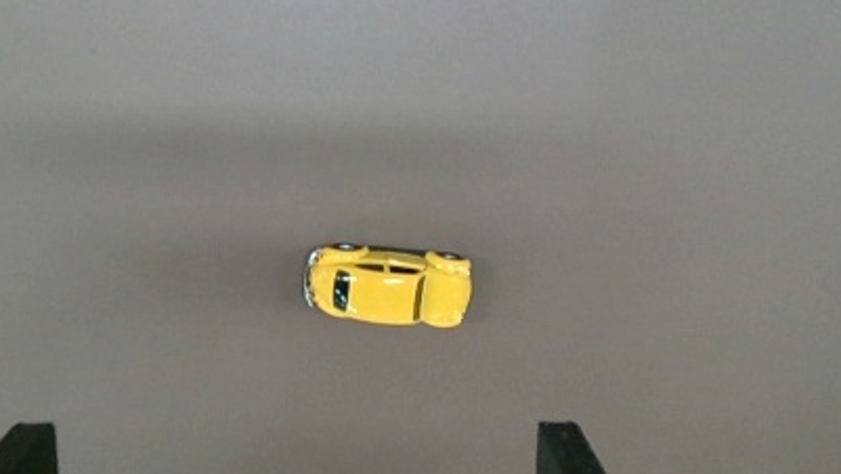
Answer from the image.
1. Distance the end effector must still advance to come level with the car seen at (386, 286) (cm)?
34.3cm
2. What lateral offset separates the car seen at (386, 286) from the gripper's fingertips (cm)?
right: 3.3cm
